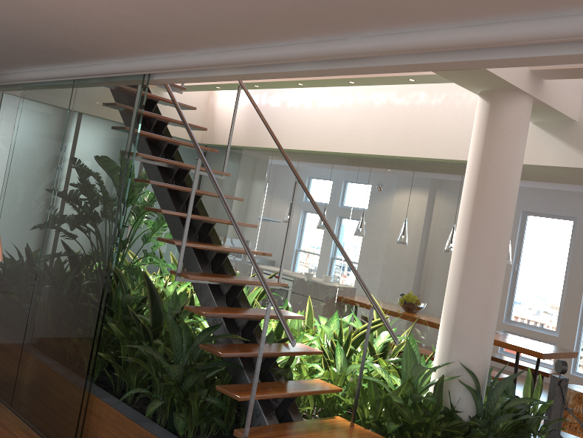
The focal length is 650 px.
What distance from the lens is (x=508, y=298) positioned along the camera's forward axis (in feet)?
31.5

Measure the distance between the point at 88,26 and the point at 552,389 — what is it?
393 centimetres

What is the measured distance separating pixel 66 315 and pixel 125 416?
0.84 metres

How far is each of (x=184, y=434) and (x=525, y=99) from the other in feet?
8.97

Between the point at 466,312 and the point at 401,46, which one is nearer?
the point at 401,46

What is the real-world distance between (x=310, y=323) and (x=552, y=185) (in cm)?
375

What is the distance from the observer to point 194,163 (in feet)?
24.7

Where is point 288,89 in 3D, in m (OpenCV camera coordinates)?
(-0.02, -1.28, 6.46)

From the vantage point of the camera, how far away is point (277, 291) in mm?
6417

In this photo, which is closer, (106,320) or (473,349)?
(473,349)

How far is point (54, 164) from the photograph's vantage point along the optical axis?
15.0ft

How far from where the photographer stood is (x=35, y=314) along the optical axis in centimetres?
446

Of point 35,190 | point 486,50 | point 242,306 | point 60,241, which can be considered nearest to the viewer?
point 486,50

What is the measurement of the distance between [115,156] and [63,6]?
1201mm

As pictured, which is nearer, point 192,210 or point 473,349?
point 473,349

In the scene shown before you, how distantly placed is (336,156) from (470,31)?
393 cm

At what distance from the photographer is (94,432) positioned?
12.6 ft

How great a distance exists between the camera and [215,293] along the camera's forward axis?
3961 mm

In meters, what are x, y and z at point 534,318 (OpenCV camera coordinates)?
(3.49, 1.43, 9.31)

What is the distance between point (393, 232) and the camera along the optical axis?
549cm

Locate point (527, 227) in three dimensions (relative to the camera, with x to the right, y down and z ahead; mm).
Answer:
(3485, 131, 9556)

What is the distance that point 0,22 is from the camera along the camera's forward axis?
11.4 ft

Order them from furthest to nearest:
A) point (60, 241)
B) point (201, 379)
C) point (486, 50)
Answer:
point (60, 241) → point (201, 379) → point (486, 50)
